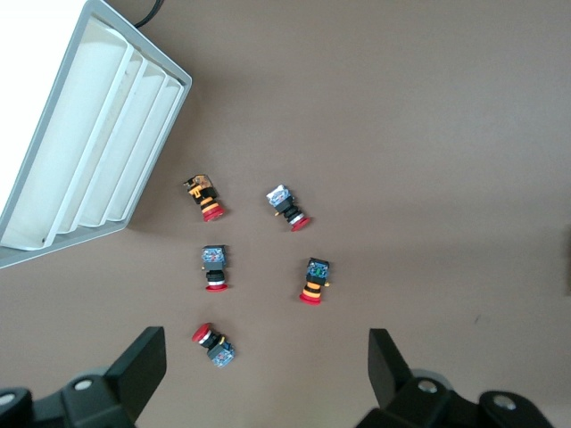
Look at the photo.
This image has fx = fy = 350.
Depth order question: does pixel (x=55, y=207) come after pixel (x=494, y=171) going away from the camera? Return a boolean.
false
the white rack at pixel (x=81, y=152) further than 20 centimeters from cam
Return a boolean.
true
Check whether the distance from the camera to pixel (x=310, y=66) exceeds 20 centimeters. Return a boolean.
true
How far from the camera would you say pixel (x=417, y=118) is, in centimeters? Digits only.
57.4
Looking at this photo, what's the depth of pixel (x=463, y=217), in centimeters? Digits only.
59.3
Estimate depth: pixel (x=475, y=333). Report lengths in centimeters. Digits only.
61.8
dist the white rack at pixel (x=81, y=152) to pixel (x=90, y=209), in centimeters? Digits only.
12.7
